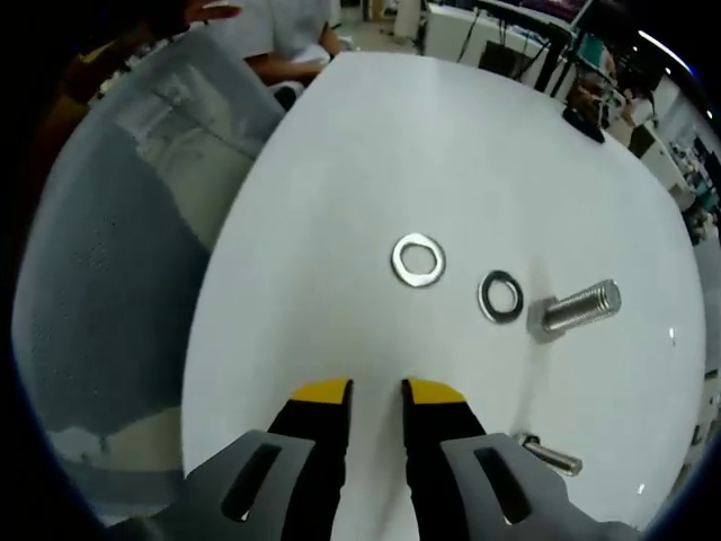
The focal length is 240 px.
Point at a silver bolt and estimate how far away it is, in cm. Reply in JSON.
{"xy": [552, 316], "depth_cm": 11.5}
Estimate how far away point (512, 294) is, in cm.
14.0
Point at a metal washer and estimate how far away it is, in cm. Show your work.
Pixel: (417, 281)
Edges: (398, 241), (436, 279)
Span in the image = sqrt((436 - 398)^2 + (279 - 241)^2) = 54 px
Real span: about 3.5 cm
Distance from the camera = focal length * real span / span in the image = 240 * 3.5 / 54 = 15.6 cm
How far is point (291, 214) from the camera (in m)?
0.164
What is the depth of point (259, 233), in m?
0.160
